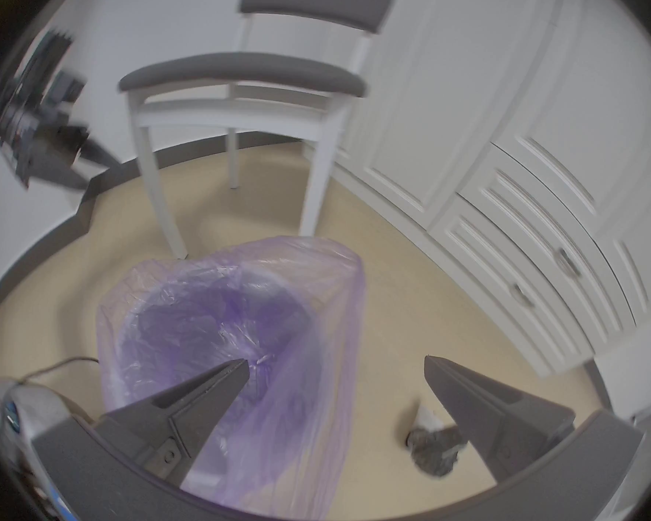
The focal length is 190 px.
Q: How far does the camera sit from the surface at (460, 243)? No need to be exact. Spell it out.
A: Fifty-six centimetres
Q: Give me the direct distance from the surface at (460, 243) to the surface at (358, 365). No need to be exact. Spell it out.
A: Fifty-one centimetres
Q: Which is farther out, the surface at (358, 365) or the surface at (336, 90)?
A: The surface at (358, 365)
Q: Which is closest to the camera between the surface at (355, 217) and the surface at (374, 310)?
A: The surface at (374, 310)
